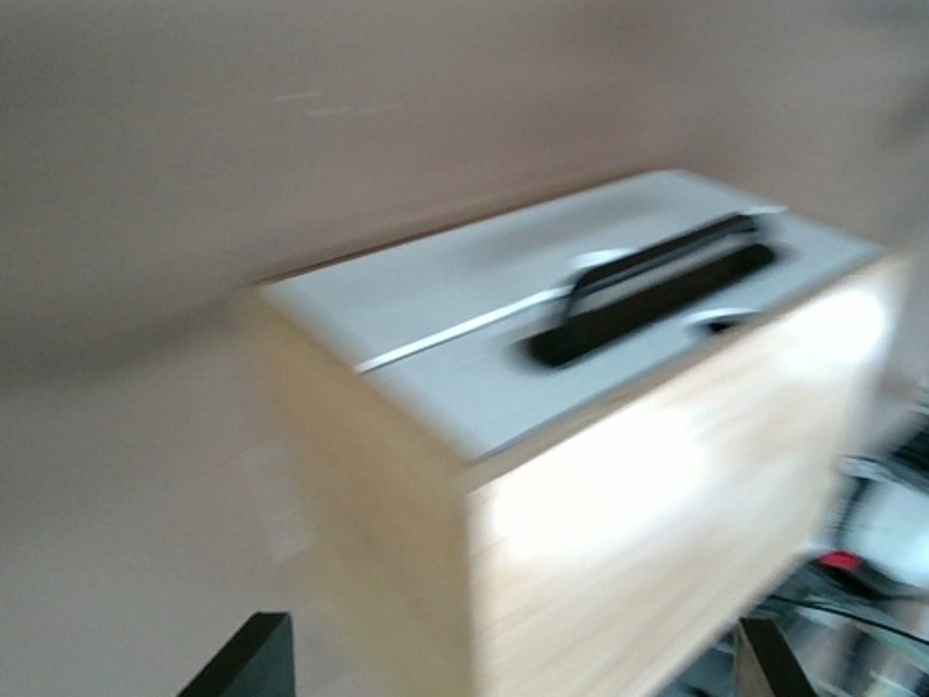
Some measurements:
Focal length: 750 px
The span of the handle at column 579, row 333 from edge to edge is 36 mm.
